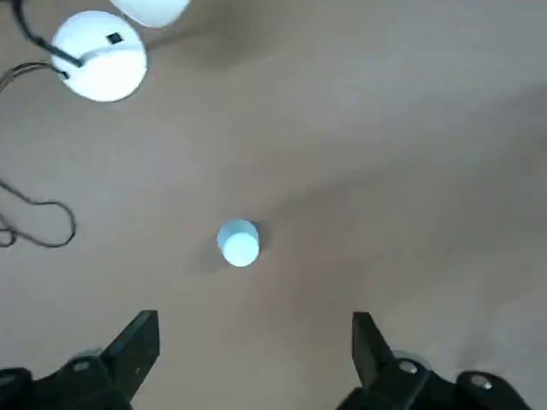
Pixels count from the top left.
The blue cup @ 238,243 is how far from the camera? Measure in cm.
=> 53.5 centimeters
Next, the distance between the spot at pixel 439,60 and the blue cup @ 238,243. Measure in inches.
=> 20.9 inches
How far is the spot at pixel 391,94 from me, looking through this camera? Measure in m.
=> 0.639 meters
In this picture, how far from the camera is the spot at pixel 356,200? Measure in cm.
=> 65.2 centimeters
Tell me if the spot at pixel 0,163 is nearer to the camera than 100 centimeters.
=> yes
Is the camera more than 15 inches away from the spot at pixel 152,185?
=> yes
